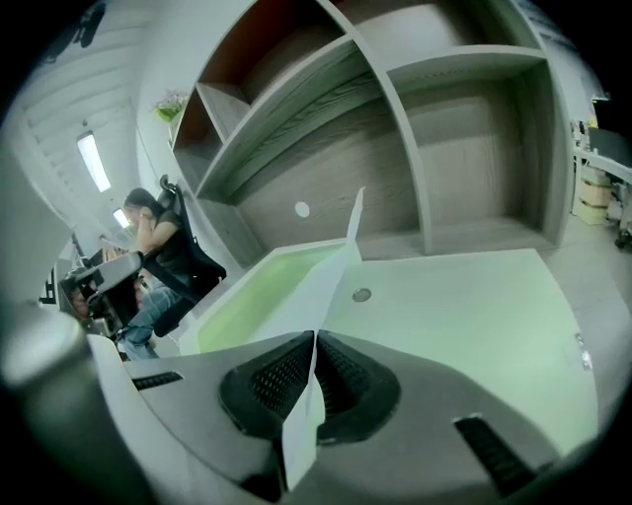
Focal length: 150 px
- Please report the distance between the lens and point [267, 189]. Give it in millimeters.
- ~451 millimeters
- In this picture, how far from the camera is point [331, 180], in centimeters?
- ~35 centimeters
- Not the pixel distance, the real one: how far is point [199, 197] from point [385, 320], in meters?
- ~0.66 meters
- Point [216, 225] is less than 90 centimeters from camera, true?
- yes
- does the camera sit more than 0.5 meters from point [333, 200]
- no
